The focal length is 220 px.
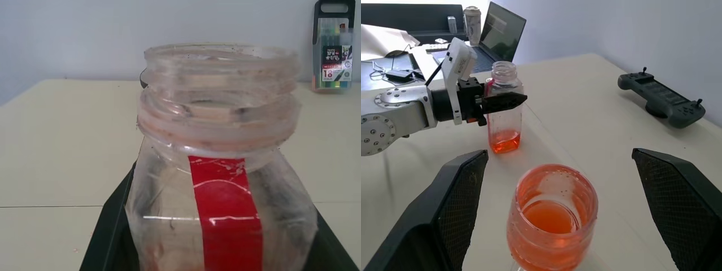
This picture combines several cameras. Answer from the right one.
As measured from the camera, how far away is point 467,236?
74 millimetres

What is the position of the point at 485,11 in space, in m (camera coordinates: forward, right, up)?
(1.225, -0.303, 0.688)

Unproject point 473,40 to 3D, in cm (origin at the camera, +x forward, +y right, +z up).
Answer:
(116.7, -35.4, 49.8)

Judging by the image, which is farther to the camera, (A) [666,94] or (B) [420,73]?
(B) [420,73]

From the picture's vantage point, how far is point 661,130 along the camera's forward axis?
1.655ft

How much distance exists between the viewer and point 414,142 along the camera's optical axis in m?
0.407

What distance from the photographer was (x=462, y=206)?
71mm

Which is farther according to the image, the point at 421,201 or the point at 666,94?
the point at 666,94

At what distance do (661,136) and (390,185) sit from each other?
52.7cm

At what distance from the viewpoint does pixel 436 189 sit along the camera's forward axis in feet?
0.214

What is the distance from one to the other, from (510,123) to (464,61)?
0.124m

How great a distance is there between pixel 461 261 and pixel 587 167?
0.350 meters

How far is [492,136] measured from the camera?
1.247 feet

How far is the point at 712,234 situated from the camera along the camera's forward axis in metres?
0.060

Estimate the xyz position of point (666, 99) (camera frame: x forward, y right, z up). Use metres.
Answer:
(0.507, 0.291, 0.080)

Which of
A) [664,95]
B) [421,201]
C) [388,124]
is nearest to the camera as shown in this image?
[421,201]

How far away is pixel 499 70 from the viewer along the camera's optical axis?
0.326m

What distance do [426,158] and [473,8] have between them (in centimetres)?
100.5

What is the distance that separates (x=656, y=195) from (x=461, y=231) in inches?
2.82

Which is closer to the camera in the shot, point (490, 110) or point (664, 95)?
point (490, 110)

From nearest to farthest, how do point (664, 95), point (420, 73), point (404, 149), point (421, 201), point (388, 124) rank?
1. point (421, 201)
2. point (388, 124)
3. point (404, 149)
4. point (664, 95)
5. point (420, 73)

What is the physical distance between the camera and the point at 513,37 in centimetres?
97.2

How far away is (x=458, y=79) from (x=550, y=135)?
0.219 meters
